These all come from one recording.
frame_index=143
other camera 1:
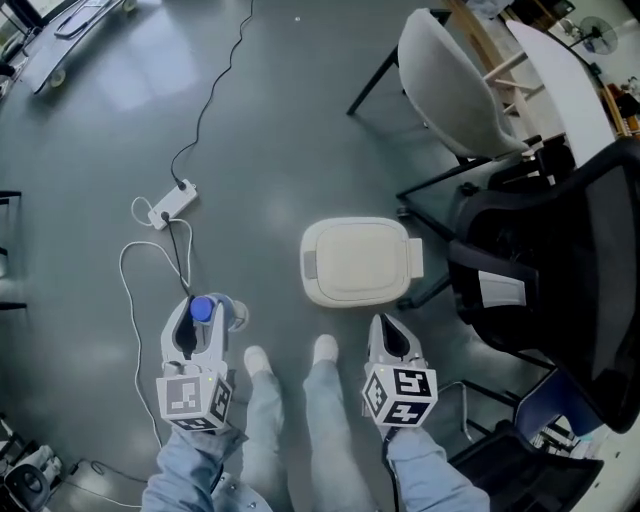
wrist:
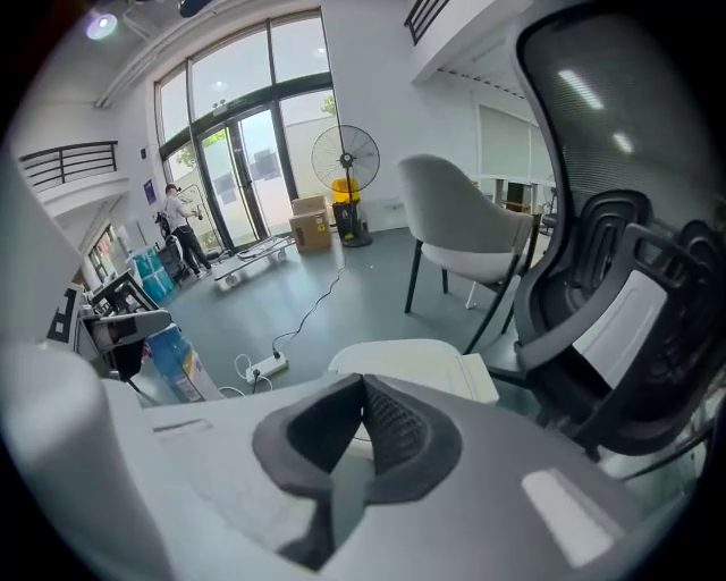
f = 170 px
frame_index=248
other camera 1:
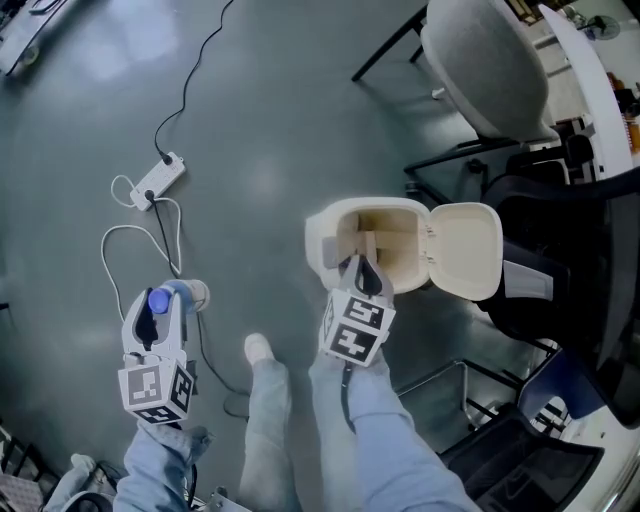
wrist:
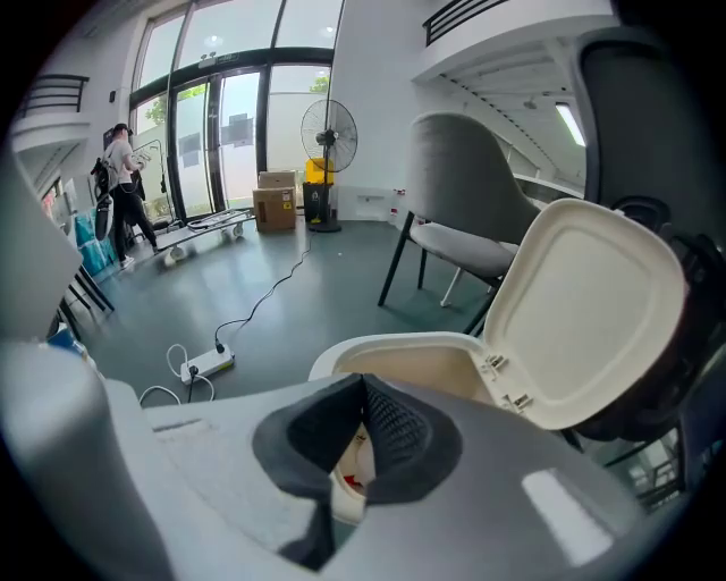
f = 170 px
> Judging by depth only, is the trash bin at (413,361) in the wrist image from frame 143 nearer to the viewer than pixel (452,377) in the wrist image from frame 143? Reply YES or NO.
NO.
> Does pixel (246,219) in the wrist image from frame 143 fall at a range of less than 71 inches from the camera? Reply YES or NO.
NO.
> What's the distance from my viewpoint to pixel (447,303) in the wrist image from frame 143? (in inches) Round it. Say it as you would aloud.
Forty-one inches.
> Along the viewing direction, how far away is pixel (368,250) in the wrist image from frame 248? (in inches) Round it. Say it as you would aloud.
Sixty-four inches.
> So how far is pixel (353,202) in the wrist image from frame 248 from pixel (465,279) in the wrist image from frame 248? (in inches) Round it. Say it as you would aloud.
Seventy-nine inches.
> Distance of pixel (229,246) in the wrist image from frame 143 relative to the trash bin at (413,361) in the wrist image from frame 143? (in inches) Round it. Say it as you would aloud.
One hundred fifty-three inches.
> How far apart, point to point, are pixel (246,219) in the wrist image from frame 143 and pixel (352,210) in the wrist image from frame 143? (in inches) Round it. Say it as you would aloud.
Eighty-two inches.
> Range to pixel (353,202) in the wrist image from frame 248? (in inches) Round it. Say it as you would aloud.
Ninety-seven inches.
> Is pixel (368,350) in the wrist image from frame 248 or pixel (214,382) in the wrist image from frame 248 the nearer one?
Pixel (368,350) in the wrist image from frame 248.
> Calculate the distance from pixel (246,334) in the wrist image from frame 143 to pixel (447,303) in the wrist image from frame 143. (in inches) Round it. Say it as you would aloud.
Fifty-four inches.
